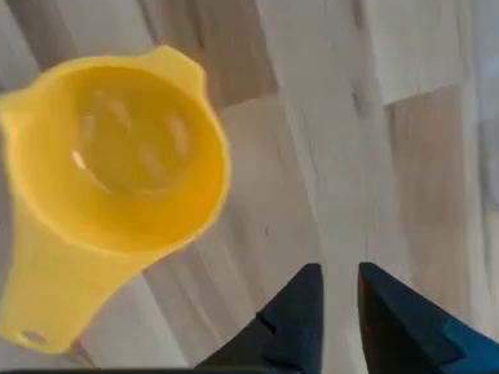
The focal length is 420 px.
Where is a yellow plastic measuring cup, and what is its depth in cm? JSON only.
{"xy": [118, 163], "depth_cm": 17.6}
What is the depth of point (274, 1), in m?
0.167
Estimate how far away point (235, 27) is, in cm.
16.9
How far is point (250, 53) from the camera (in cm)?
17.3
